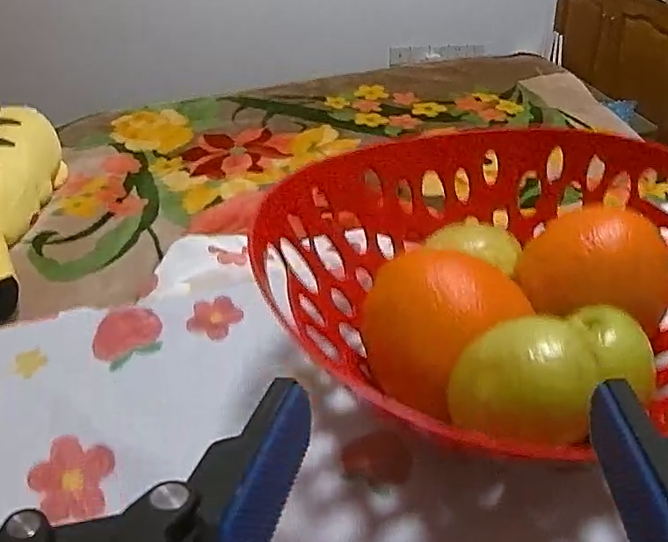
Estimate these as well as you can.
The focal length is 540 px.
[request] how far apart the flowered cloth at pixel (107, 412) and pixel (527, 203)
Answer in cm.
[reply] 30.6 cm.
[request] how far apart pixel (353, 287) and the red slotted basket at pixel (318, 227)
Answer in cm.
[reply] 3.7 cm.
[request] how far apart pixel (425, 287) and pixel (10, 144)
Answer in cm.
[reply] 90.7 cm.
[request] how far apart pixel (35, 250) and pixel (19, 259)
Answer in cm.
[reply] 3.5 cm.
